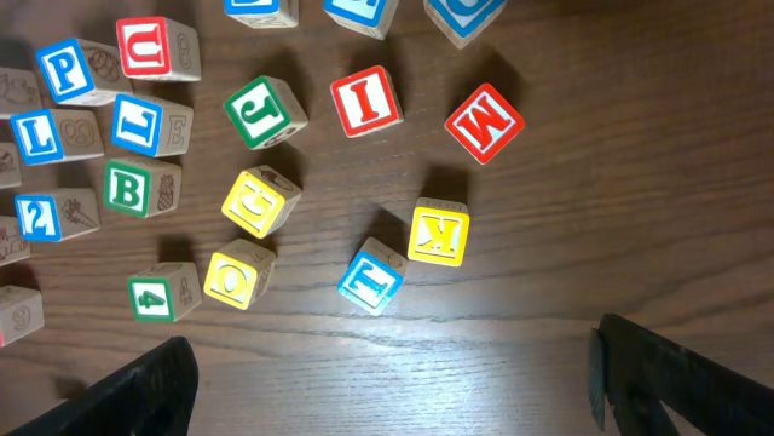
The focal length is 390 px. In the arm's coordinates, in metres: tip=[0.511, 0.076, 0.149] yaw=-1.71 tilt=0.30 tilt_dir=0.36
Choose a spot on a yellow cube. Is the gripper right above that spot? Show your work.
Yellow cube: at (442, 218)
Where the gripper would land: (416, 242)
Error right in the image ≈ 0.013 m
Error up in the image ≈ 0.014 m
Image right, in the arm's axes = (cos(yaw), sin(yaw)) = (cos(-1.71), sin(-1.71)) = (-0.139, -0.990)
Image up, in the arm's axes = (-sin(yaw), cos(yaw)) = (0.990, -0.139)
Move = error right · image right + error up · image up = 0.013 · (-0.139, -0.990) + 0.014 · (0.990, -0.139) = (0.012, -0.015) m
Target = tip + move = (0.511, 0.076) + (0.012, -0.015) = (0.523, 0.061) m
Length of the move = √(0.012² + (-0.015)²) = 0.019 m
Lined up (within 0.02 m)? 0.019 < 0.02, so yes
